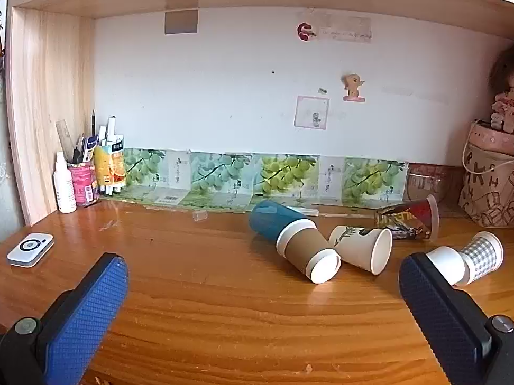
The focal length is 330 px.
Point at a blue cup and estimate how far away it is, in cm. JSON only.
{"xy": [273, 221], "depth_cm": 53.7}
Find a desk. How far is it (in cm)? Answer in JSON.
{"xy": [239, 343], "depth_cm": 32.7}
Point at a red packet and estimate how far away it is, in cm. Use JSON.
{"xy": [411, 218], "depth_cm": 52.6}
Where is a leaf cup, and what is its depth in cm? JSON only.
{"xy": [363, 247], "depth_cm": 44.2}
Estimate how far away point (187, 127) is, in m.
0.75
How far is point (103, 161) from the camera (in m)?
0.69
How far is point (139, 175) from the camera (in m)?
0.80
